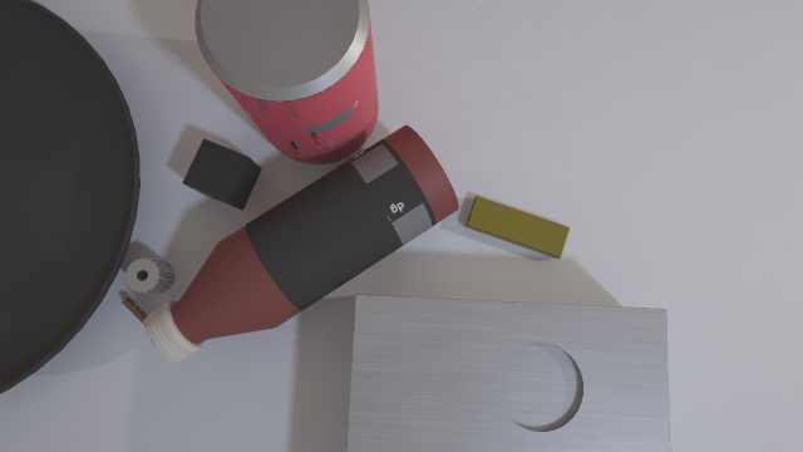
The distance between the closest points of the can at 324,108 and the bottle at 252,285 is 0.4 in.
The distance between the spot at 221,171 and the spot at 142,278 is 3.0 in.
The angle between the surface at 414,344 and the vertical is 90 deg.
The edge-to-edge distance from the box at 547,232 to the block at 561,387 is 1.1 in.
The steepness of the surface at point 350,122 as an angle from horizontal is 90 deg.
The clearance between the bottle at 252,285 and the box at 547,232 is 0.5 in.
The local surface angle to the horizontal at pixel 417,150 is 15 deg.
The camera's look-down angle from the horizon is 82 deg.
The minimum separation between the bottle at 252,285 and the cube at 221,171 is 0.7 in.
